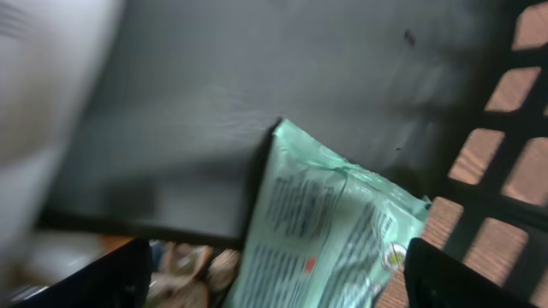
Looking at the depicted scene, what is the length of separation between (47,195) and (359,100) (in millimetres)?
136

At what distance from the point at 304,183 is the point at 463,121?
0.086 m

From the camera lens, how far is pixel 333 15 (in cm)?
12.5

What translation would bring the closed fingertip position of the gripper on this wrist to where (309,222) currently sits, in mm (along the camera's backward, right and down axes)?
(-23, 15, -5)

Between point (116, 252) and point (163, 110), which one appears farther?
point (163, 110)

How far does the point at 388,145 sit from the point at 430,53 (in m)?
0.050

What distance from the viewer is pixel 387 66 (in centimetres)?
13.4

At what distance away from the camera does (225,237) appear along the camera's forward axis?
0.126 meters

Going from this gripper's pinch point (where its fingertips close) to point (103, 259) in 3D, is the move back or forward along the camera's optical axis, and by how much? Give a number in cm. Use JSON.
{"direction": "back", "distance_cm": 2.0}

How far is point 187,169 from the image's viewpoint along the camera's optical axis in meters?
0.118

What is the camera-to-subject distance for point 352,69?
5.14 inches

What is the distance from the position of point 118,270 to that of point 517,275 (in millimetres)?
129

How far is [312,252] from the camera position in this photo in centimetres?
11.9

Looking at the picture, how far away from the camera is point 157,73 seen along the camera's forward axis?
0.361 ft

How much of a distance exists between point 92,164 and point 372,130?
0.123 m

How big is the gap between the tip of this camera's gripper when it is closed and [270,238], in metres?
0.022

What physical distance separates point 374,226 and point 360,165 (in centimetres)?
3.0

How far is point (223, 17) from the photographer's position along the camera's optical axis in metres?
0.113

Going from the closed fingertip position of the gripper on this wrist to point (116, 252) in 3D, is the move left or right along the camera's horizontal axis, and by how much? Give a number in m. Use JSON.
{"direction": "left", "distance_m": 0.045}

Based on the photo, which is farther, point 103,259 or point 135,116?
point 135,116

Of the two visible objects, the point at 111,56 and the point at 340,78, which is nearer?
the point at 111,56

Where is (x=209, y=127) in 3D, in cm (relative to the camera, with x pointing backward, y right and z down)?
(-11.9, -2.8, -1.2)

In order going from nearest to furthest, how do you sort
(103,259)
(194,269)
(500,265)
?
(103,259) < (500,265) < (194,269)

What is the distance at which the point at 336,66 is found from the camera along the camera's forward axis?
0.129 metres

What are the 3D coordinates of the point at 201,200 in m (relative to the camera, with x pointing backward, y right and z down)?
(-0.121, -0.032, 0.020)

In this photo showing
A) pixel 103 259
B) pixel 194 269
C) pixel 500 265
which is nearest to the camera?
pixel 103 259

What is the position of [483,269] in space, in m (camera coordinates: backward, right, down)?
(-0.104, 0.078, 0.043)
